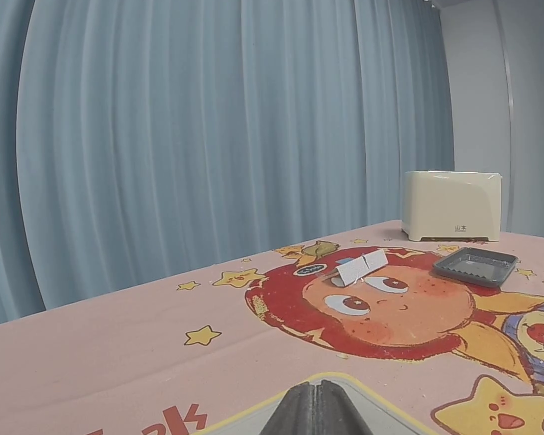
When the point at (259, 39) and the point at (390, 103) are compared by camera distance, the farther is the point at (390, 103).
The camera sees the point at (291, 91) at a depth of 3.8 feet.
Looking through the camera, the point at (159, 252) is about 2.9 feet away.
Of the point at (466, 149) and the point at (360, 200), the more distant from the viewpoint is the point at (466, 149).
The Euclidean distance from the point at (159, 252) to the point at (259, 39) measures 3.3 feet.
The distance separating the point at (291, 91) and the point at (332, 125) is roughly 1.0 feet.
The range from the camera to the point at (332, 125) is 4.4 feet.
